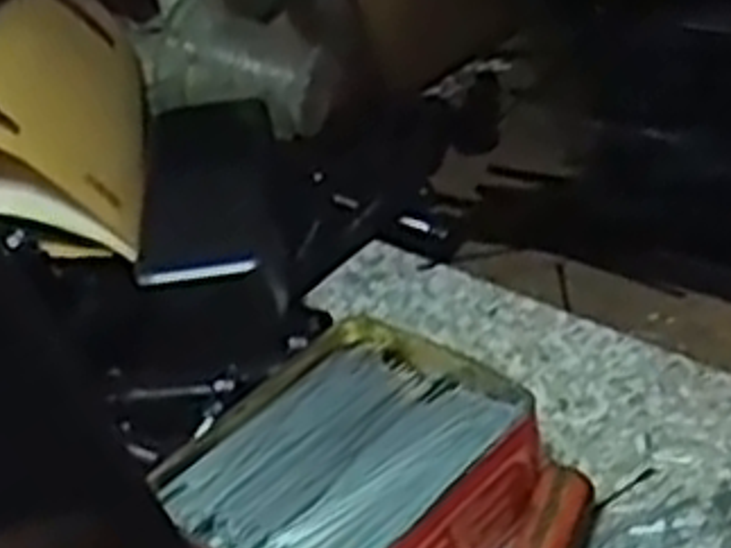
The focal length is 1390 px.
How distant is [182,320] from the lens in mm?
601

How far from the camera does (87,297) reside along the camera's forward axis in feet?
1.969

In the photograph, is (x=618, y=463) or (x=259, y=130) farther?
(x=259, y=130)

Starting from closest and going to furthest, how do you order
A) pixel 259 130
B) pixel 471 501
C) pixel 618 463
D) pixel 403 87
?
pixel 471 501
pixel 618 463
pixel 259 130
pixel 403 87

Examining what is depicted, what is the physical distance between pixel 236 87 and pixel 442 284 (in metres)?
0.171

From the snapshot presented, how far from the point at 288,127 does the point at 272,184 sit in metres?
0.109

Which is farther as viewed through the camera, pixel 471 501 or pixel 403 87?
pixel 403 87

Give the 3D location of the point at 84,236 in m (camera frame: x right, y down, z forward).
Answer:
(-0.115, -0.015, 0.608)

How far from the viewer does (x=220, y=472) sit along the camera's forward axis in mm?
517

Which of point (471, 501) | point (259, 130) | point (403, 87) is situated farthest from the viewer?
point (403, 87)

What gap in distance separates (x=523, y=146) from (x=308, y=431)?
29.4 centimetres

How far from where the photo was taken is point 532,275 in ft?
2.250

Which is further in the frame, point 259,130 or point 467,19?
point 467,19

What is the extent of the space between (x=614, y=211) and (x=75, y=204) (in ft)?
0.881

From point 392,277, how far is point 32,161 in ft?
0.548

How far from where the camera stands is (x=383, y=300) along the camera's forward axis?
655 millimetres

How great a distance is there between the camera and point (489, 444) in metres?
0.490

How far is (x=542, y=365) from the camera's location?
0.596 m

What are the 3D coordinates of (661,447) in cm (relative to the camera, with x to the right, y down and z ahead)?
(11.8, 6.9, 54.5)

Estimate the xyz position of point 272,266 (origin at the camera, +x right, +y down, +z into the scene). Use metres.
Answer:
(-0.038, -0.003, 0.602)

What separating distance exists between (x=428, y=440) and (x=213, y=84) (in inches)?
11.68

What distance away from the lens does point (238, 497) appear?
19.98 inches

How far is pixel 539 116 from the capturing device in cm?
76.8
